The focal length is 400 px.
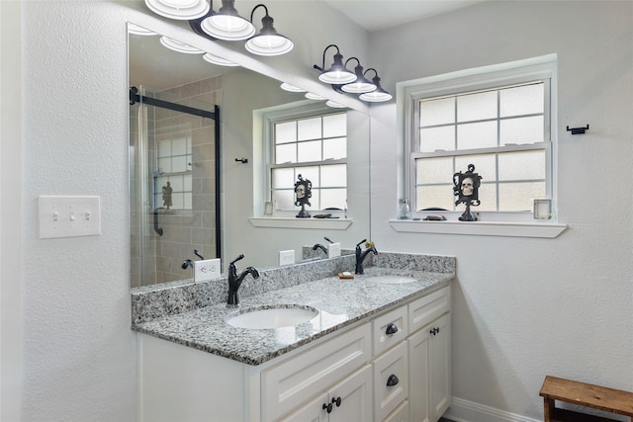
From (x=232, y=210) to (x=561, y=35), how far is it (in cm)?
192

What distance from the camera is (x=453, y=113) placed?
2.57 m

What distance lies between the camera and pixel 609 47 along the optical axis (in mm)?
1975

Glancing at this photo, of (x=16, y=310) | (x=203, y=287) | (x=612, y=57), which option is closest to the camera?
(x=16, y=310)

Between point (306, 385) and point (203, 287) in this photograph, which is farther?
point (203, 287)

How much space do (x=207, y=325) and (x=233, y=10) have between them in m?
1.16

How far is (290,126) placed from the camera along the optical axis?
2.24 metres

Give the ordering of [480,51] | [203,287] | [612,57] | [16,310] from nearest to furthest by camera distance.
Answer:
[16,310] → [203,287] → [612,57] → [480,51]

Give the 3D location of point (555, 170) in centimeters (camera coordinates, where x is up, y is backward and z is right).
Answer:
(22, -219, 130)

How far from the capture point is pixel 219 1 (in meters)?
1.68

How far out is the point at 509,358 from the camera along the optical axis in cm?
228

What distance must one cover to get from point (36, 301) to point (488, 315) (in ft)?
7.15

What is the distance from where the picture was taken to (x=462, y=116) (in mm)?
2539

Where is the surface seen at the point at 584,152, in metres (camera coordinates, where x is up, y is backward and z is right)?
(0.30, -2.04, 1.36)

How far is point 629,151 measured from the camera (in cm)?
193

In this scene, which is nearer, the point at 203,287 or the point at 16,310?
the point at 16,310

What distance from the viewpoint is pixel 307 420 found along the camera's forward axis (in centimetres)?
126

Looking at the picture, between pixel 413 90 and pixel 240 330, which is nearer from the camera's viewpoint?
pixel 240 330

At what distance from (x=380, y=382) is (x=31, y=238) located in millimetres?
1361

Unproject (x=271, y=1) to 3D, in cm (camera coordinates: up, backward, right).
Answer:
(103, -197, -22)

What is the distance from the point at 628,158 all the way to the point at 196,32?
80.9 inches

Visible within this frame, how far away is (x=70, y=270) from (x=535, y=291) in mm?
2180

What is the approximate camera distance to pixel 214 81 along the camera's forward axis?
170 centimetres
